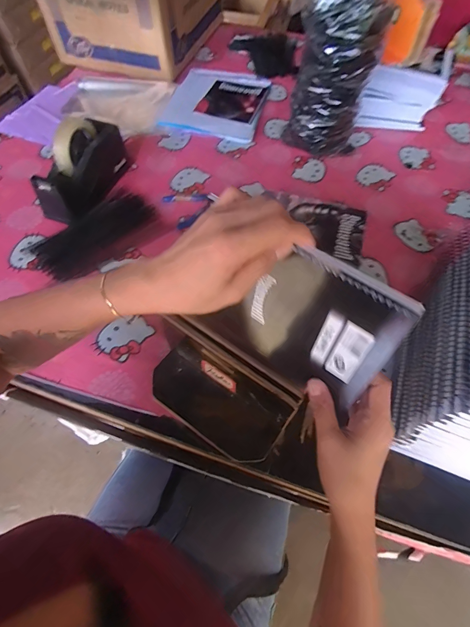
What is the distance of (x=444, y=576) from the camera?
1128mm

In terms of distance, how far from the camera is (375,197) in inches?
28.63

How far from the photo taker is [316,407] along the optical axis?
334mm

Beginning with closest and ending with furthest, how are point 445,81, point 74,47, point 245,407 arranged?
point 245,407
point 445,81
point 74,47

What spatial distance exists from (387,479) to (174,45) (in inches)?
43.18

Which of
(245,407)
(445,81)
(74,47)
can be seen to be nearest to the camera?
(245,407)

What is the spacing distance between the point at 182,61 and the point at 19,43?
1730mm

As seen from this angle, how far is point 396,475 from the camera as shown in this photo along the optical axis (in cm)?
45.8

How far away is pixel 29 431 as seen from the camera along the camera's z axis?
53.40 inches

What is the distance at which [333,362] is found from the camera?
1.041 ft

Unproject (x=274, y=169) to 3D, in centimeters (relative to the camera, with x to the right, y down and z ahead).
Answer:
(8.7, -32.1, 76.7)

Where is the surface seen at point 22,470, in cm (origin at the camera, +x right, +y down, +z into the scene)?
(-80.4, 59.1, 130.1)

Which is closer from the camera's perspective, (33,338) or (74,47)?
(33,338)

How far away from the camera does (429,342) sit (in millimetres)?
409

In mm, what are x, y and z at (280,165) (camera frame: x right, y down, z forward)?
(103, -331, 772)

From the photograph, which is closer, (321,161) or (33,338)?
(33,338)

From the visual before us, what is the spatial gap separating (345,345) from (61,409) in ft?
1.448

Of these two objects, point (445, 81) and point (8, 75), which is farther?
point (8, 75)

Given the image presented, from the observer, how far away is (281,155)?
2.563 ft

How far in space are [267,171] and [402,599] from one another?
57.12 inches

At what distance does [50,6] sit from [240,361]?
1091 millimetres

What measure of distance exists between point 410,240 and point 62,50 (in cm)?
105.5

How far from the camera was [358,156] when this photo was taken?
785mm
